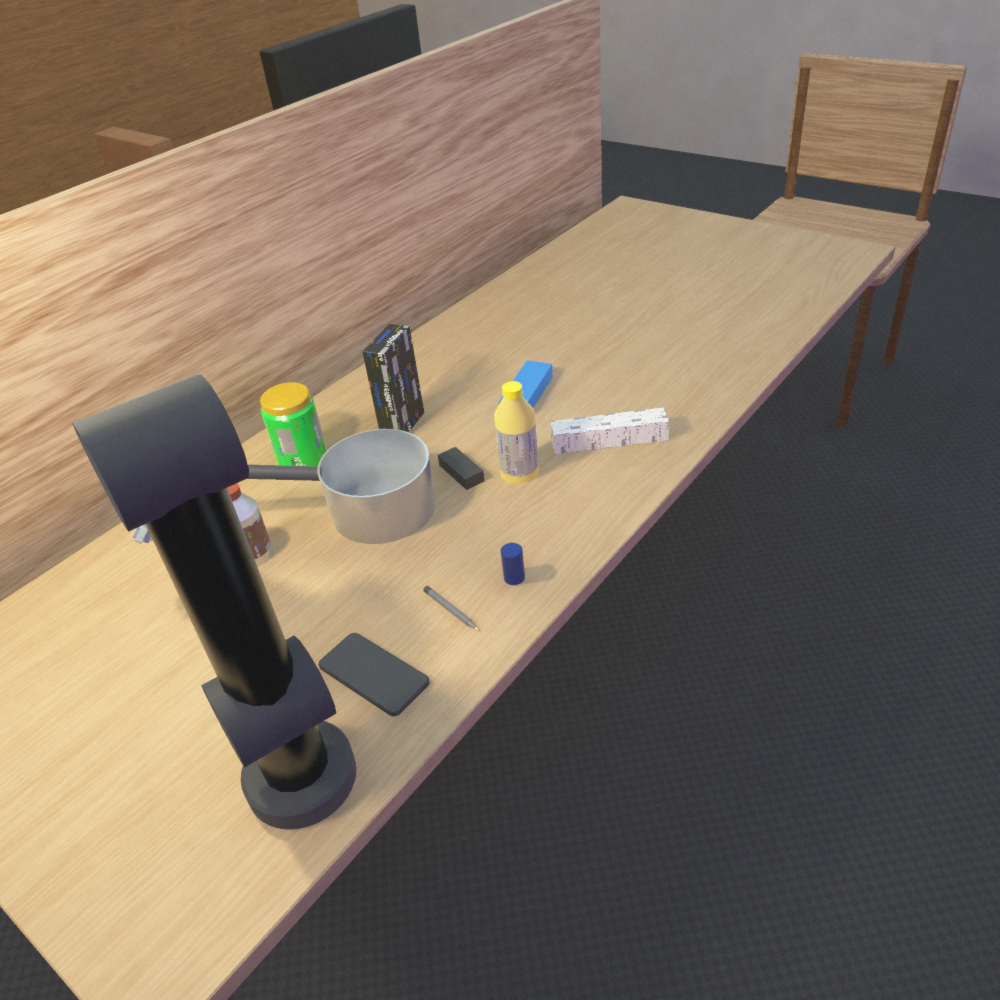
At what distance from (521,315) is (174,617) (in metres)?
0.961

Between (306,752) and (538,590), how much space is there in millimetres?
407

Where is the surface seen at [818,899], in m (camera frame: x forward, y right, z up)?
(1.459, 0.538, -0.675)

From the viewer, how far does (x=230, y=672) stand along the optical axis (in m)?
0.829

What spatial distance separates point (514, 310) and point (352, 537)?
2.452 ft

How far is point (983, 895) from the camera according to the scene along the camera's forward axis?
1.441m

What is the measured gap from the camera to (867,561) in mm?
2047

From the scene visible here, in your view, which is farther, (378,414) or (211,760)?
(378,414)

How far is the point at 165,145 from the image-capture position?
318.2cm

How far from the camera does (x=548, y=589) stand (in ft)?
3.957

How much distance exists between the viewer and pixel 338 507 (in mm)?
1282

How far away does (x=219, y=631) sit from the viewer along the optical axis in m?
0.793

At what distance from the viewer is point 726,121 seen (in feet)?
13.321

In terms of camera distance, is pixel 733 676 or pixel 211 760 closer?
pixel 211 760

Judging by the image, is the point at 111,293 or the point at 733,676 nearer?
the point at 111,293

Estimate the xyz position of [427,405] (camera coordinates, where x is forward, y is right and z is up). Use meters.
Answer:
(1.590, -0.133, 0.174)

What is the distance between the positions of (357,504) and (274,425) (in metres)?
0.241
